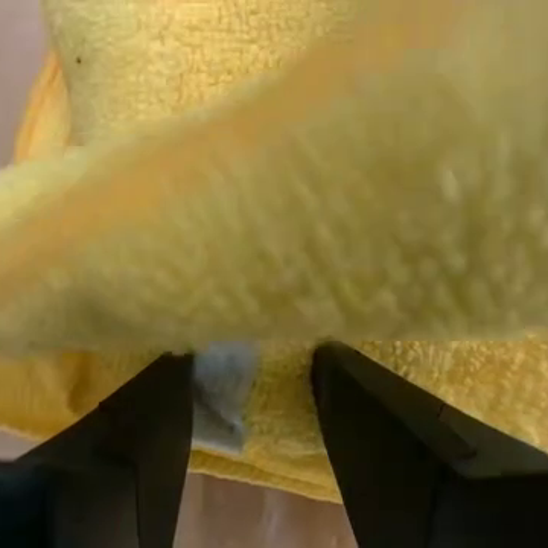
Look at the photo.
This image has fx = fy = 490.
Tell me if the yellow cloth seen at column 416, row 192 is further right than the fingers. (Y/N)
Y
